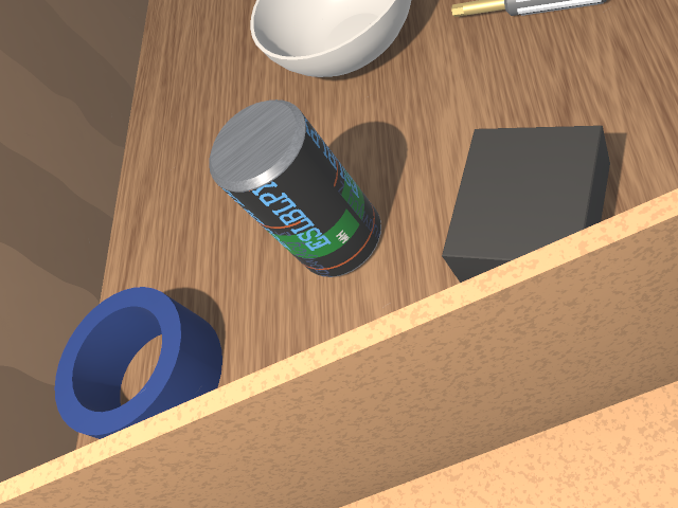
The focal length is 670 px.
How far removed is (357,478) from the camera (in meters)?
0.361

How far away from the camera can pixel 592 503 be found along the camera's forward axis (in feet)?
1.106

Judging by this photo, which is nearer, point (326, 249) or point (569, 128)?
point (569, 128)

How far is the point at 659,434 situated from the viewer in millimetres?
338

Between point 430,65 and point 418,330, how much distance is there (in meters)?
0.350

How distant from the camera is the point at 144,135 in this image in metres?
0.664

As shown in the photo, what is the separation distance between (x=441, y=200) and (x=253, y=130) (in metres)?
0.144

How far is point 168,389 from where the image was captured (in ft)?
1.456

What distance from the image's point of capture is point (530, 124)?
46.8cm

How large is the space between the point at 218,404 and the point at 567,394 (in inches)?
6.75

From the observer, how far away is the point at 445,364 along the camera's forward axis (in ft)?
0.884

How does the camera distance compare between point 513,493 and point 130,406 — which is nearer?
point 513,493

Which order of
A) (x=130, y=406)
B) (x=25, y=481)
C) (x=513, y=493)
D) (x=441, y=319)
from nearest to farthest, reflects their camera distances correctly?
(x=441, y=319), (x=25, y=481), (x=513, y=493), (x=130, y=406)

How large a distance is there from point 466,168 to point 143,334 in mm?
277

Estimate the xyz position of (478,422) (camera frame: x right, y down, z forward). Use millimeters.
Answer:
(69, 84, 332)

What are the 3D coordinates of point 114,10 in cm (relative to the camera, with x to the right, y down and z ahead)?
(-33.1, -36.2, 101.9)

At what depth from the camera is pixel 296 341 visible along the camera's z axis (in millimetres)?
470
